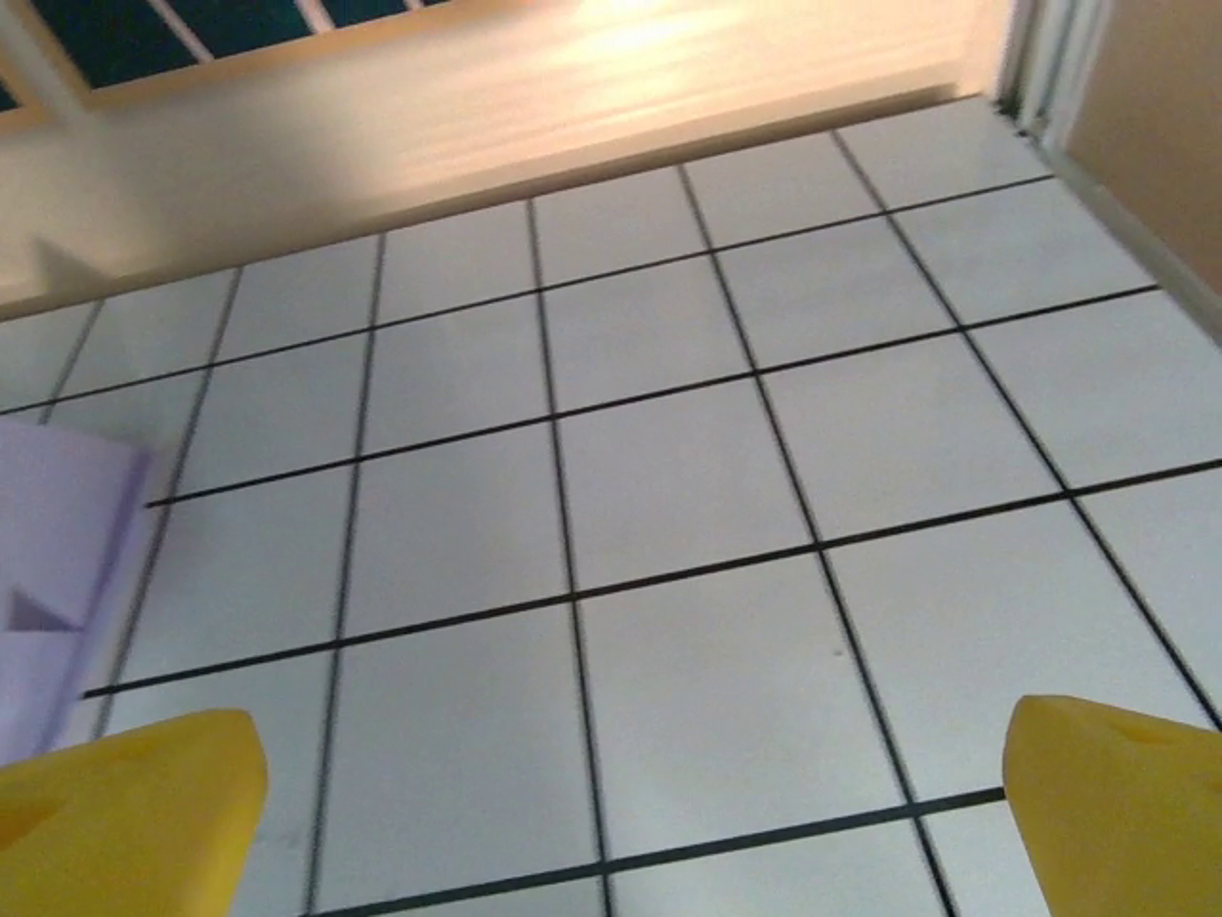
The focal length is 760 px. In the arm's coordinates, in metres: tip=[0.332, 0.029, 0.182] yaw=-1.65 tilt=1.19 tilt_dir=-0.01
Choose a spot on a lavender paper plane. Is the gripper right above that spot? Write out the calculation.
Lavender paper plane: pixel (69, 486)
Spot straight below the gripper: below the picture
Offset right in the picture ≈ -0.303 m
Offset up in the picture ≈ 0.204 m
Picture right, in the arm's axes = (cos(yaw), sin(yaw)) = (cos(-1.65), sin(-1.65)) = (-0.079, -0.997)
Picture up, in the arm's axes = (-sin(yaw), cos(yaw)) = (0.997, -0.079)
Move = offset right × picture right + offset up × picture up = -0.303 × (-0.079, -0.997) + 0.204 × (0.997, -0.079) = (0.227, 0.286) m
Target = tip + move = (0.332, 0.029) + (0.227, 0.286) = (0.559, 0.315) m
Distance to move = √(0.227² + 0.286²) = 0.365 m
Lined up (within 0.02 m)? 0.365 ≥ 0.02, so no
